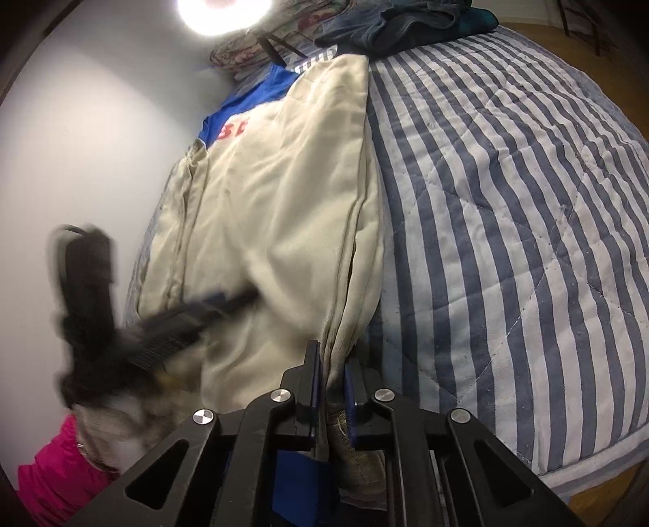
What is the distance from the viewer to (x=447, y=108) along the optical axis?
0.518 ft

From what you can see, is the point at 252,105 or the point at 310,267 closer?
the point at 310,267

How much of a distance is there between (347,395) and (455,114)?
0.699ft

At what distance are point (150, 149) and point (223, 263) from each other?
76.1 centimetres

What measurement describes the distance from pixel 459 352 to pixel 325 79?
31.8 centimetres

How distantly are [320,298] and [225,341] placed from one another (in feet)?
0.33

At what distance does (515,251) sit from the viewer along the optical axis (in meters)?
0.10

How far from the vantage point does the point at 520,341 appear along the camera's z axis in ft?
0.29

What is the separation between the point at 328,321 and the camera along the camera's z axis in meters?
0.14

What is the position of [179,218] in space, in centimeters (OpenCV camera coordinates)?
(-24.0, -10.0, 35.2)

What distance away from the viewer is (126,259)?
1.728 ft

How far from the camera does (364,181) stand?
0.17m

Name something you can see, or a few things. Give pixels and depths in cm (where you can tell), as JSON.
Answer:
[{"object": "blue-and-white striped quilt", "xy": [506, 202], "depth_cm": 11.0}, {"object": "jacket", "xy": [283, 211], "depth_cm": 18.4}, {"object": "blue hem", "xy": [300, 482]}, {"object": "pink sleeve", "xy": [53, 474]}, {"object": "white wall", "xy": [81, 121]}]

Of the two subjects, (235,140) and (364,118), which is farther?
(235,140)

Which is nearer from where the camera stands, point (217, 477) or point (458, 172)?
point (217, 477)

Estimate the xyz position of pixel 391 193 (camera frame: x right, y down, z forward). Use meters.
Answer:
(0.045, -0.060, 0.163)

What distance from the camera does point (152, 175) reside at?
0.63 m

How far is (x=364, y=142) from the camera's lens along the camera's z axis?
181mm
